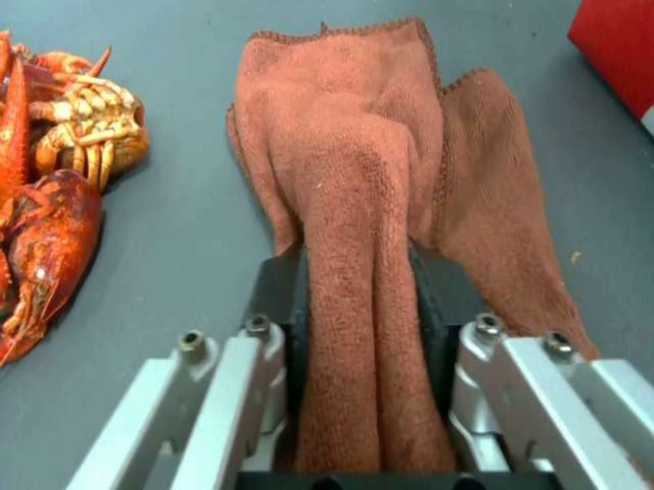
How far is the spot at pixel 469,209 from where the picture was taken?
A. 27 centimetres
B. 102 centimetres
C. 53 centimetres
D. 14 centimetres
D
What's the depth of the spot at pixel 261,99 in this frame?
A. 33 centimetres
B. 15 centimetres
B
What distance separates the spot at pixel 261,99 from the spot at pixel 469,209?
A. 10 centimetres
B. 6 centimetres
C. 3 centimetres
A
